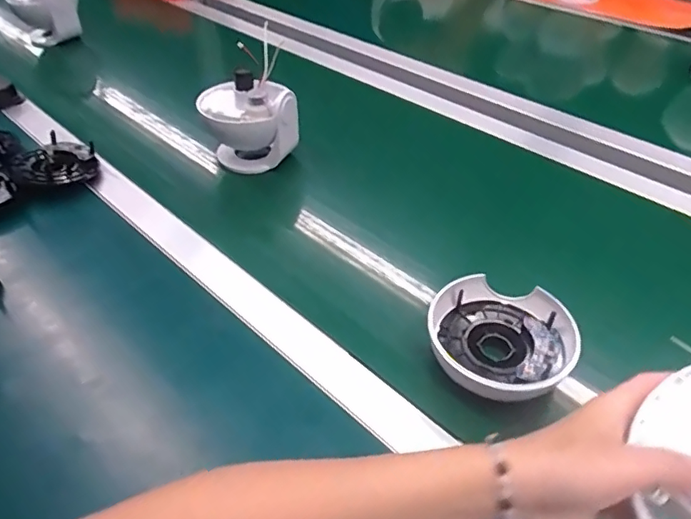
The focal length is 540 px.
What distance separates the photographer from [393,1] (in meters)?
1.211

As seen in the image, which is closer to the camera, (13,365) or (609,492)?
(609,492)

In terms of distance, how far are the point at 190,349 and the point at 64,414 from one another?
109mm

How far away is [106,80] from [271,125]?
0.661 meters

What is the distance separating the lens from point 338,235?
0.587m

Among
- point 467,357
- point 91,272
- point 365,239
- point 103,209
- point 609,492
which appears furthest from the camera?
point 365,239

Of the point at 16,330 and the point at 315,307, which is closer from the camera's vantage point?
the point at 16,330

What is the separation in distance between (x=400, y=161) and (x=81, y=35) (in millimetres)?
669

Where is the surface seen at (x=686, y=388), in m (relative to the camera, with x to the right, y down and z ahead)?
(0.178, 0.067, 0.288)

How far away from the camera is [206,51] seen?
118.1 centimetres

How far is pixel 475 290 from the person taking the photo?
19.22 inches

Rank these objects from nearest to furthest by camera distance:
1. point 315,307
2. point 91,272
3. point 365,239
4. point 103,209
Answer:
point 91,272 < point 103,209 < point 315,307 < point 365,239

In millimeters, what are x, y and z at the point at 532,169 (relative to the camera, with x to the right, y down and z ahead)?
(303, -145, 885)

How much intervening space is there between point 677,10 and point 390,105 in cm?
80.8

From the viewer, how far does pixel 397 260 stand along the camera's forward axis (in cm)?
91.7

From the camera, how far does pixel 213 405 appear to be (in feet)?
1.436

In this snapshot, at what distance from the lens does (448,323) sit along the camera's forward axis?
48.0cm

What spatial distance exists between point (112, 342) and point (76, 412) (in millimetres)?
66

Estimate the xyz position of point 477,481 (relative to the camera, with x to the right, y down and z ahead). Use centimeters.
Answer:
(6.7, 11.3, 27.8)

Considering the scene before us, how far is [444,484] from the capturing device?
282mm

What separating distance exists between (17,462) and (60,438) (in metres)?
0.032

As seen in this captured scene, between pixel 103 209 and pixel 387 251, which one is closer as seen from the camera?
pixel 103 209

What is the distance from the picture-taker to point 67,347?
1.558 feet
